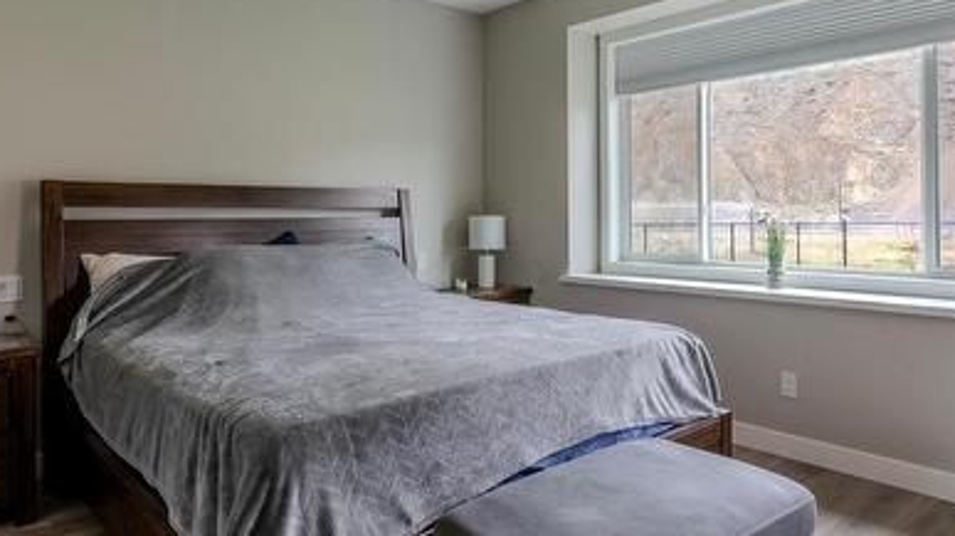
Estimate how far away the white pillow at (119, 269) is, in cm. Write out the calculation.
Endpoints: (89, 291), (170, 256)
Real size: about 38.1 cm
Apparent size = sqrt((170 - 89)^2 + (291 - 256)^2) = 88 px
Focal length: about 690 px
Depth = focal length * real size / apparent size = 690 * 38.1 / 88 = 298.7 cm
